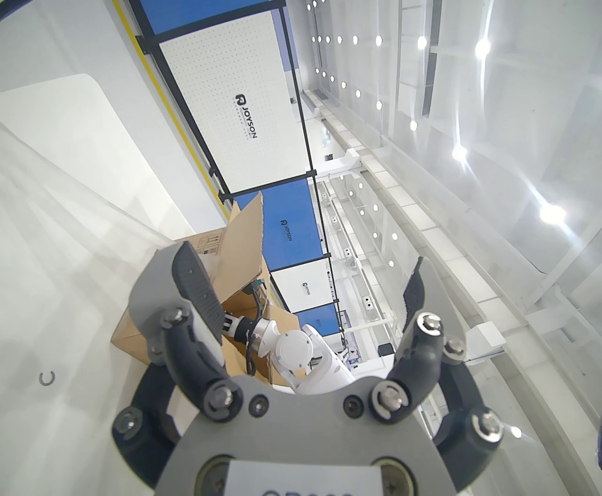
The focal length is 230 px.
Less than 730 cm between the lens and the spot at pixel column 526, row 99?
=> yes
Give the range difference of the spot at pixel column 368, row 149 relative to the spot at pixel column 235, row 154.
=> 534 cm
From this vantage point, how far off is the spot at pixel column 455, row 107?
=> 451 cm
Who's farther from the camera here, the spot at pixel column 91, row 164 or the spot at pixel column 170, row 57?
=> the spot at pixel column 170, row 57
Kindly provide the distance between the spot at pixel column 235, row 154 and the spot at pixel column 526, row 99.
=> 459 cm
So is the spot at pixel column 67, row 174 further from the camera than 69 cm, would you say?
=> no
